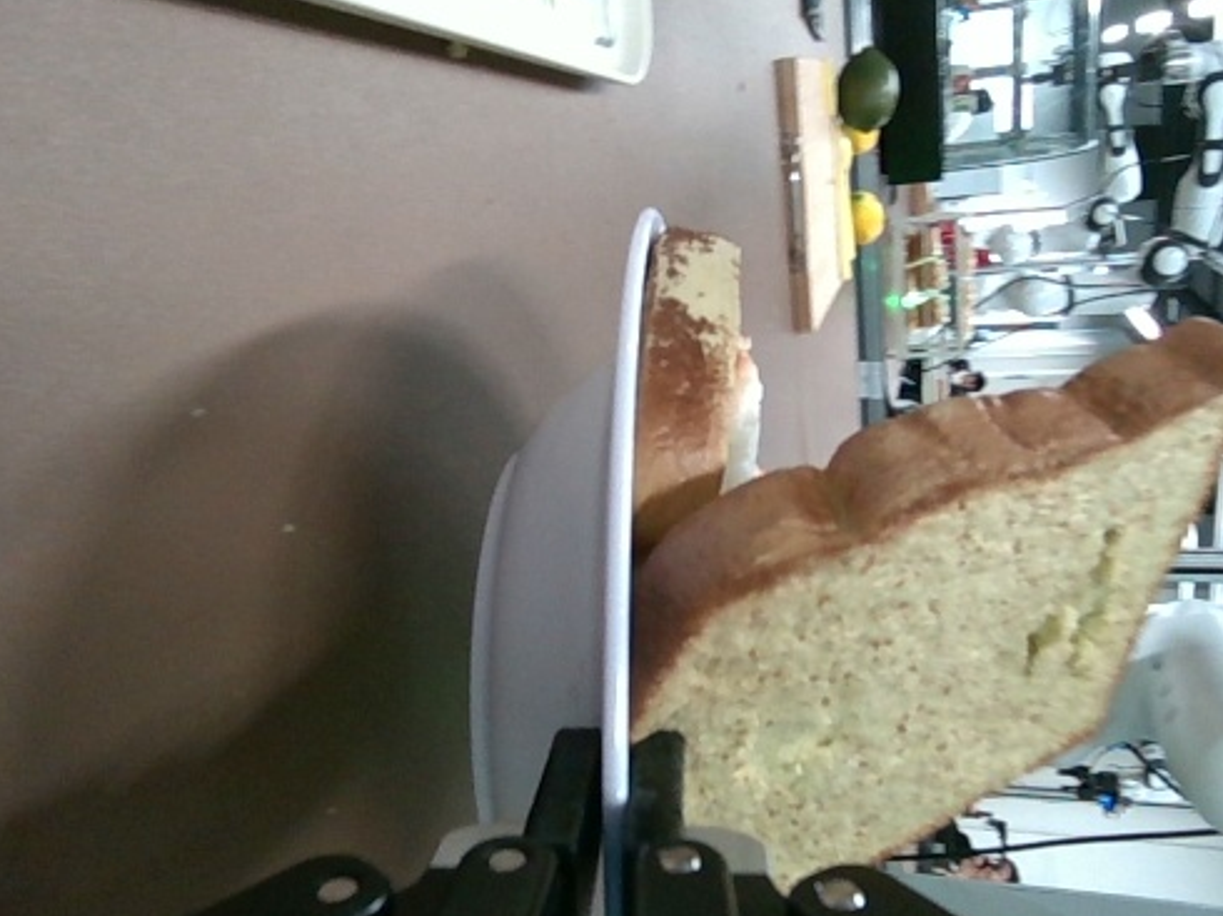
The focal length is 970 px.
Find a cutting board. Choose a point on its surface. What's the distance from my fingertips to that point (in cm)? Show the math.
Where the fingertips would meet: at (616, 821), depth ≈ 16.4 cm
Cutting board: at (814, 175), depth ≈ 89.2 cm
Ahead = object depth - fingertip depth = 89.2 - 16.4 = 72.8 cm
Right of the fingertips ≈ 13.8 cm
Down from the fingertips ≈ -32.0 cm
Distance = sqrt(ahead^2 + right^2 + down^2) = sqrt(72.8^2 + 13.8^2 + (-32.0)^2) = 80.7 cm
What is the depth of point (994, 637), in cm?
18.1
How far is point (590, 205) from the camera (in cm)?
37.5
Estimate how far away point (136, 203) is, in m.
0.16
